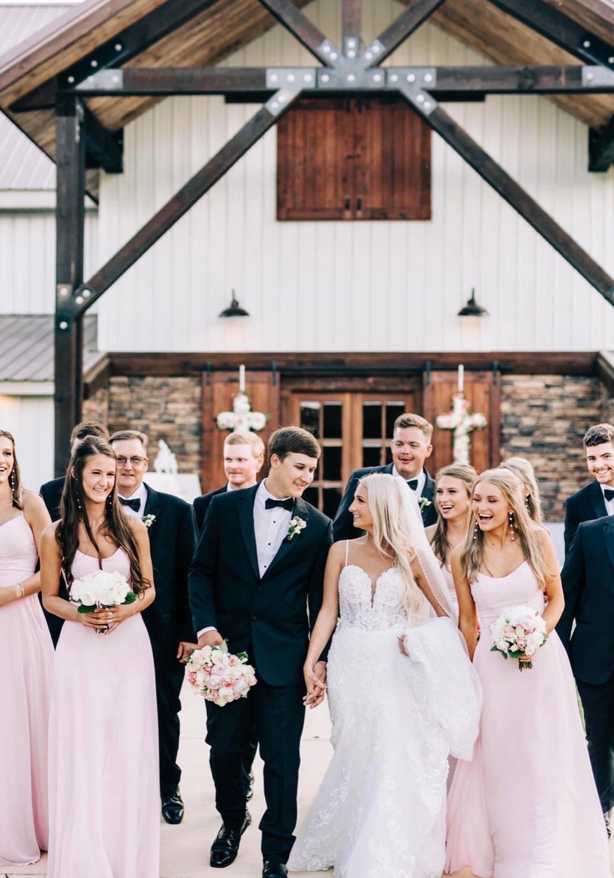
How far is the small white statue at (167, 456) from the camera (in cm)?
1068.8
